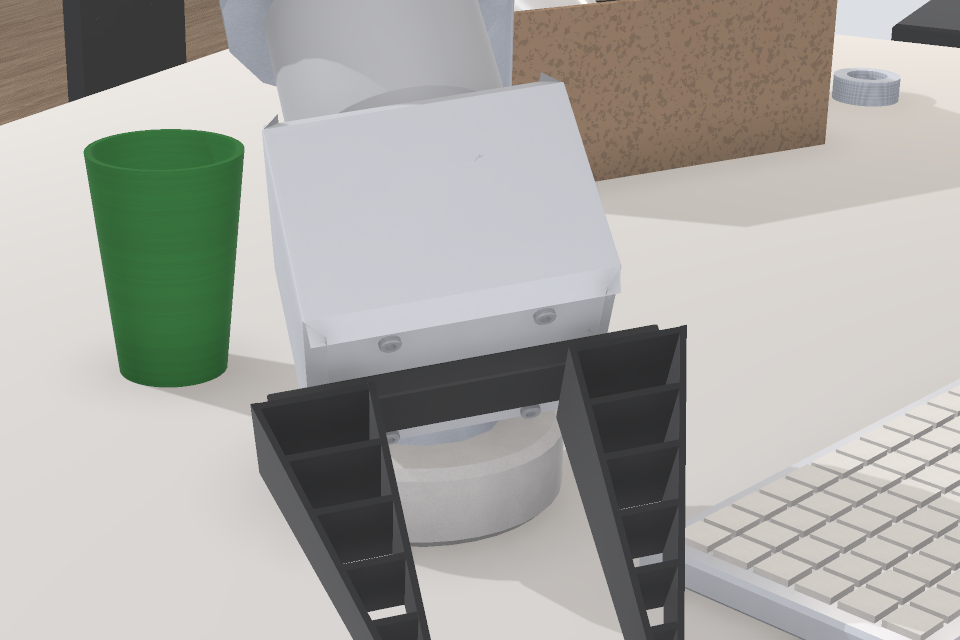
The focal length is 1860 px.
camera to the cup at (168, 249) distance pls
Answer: 34.5 inches.
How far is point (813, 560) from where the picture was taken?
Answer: 28.2 inches.
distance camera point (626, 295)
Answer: 41.1 inches.
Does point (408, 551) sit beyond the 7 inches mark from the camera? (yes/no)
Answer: Yes.
